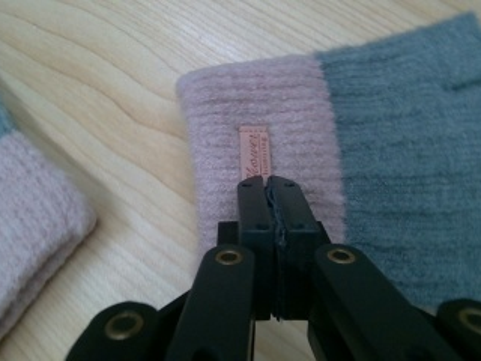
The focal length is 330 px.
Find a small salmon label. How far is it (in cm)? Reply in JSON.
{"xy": [253, 133], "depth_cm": 10.6}
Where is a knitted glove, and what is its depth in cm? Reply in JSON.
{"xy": [8, 217], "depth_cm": 11.5}
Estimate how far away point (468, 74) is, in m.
0.106
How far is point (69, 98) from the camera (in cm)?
14.1
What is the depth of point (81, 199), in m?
0.117
